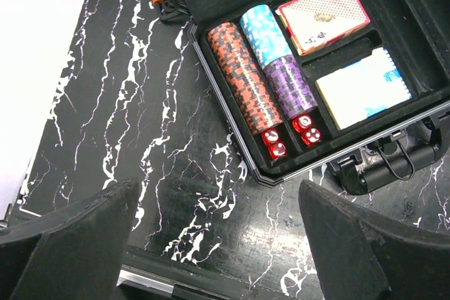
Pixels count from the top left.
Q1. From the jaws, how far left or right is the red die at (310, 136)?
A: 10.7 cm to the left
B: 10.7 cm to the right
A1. B

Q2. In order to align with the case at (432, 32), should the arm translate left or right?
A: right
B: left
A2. A

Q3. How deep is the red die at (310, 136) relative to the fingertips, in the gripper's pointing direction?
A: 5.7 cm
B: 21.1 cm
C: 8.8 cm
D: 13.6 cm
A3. D

